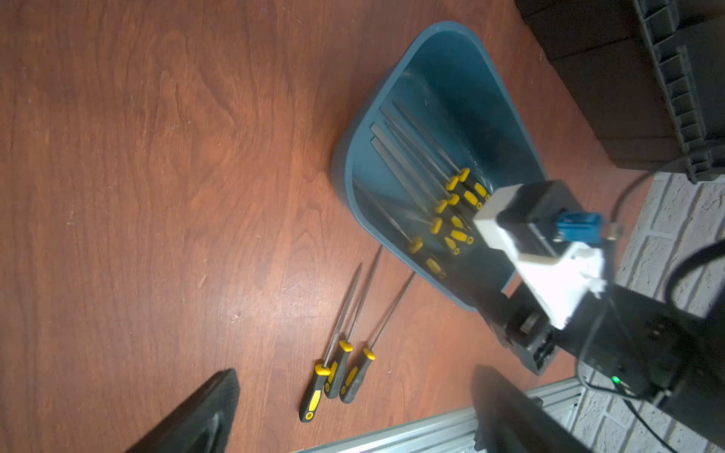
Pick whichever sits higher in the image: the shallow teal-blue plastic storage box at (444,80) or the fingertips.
the shallow teal-blue plastic storage box at (444,80)
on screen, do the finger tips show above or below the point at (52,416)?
above
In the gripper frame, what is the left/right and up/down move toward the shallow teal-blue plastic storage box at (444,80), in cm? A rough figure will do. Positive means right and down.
[+8, -10]
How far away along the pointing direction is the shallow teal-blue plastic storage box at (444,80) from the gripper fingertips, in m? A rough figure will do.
0.22
